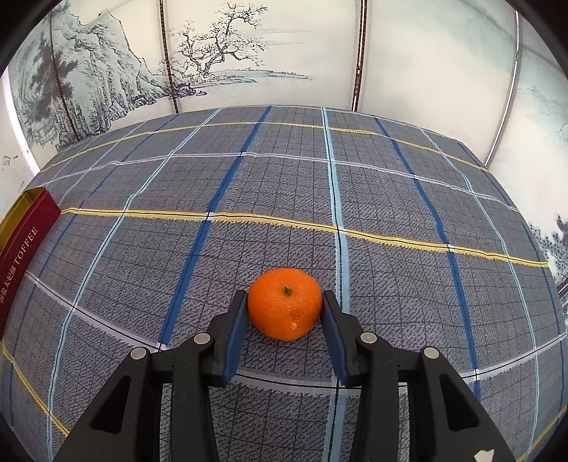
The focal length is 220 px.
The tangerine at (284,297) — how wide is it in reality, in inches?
1.4

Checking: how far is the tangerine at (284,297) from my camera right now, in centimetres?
9.9

